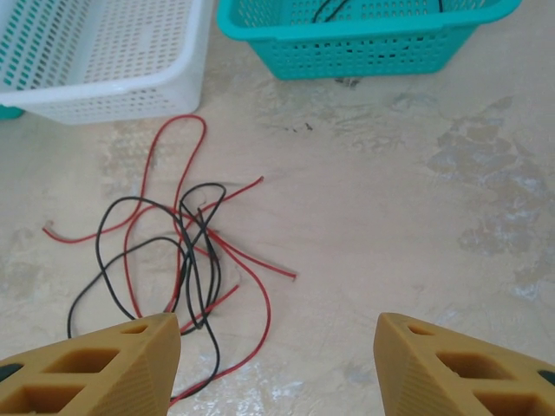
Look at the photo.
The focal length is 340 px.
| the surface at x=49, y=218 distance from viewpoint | 41 centimetres |
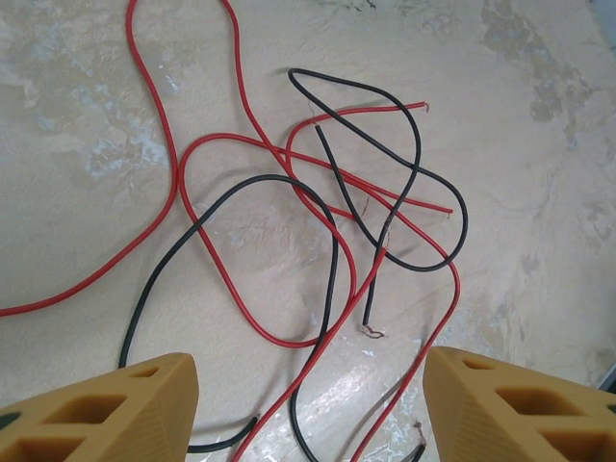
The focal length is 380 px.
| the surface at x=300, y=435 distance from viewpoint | 21 centimetres |
